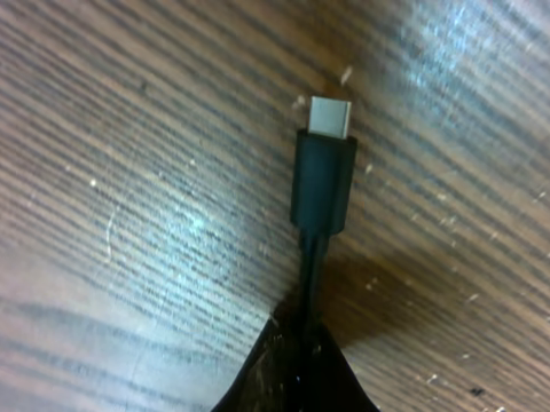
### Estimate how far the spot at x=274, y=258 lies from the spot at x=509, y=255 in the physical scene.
55 mm

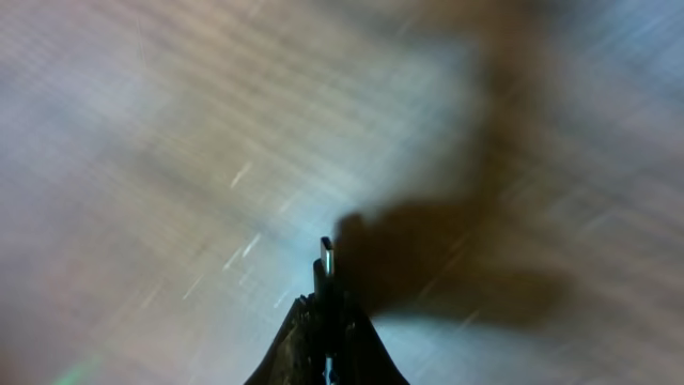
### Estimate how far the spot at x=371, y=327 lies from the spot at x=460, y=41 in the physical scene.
62 mm

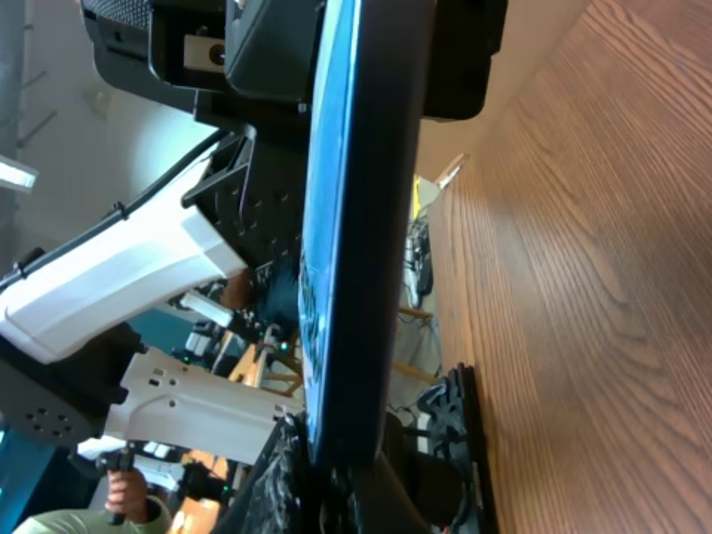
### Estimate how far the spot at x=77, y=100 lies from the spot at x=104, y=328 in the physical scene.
4757 mm

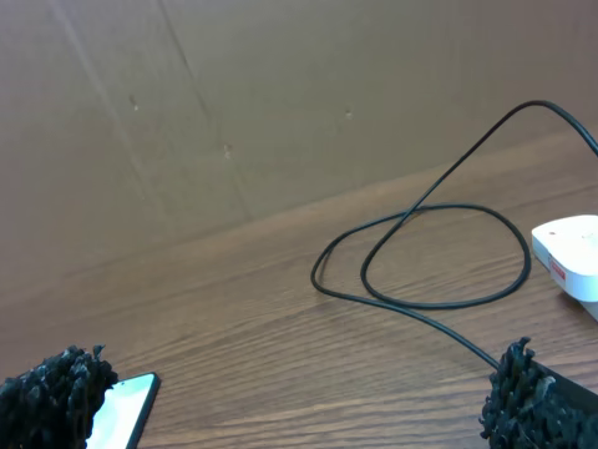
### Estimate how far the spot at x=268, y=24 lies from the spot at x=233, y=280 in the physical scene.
338 mm

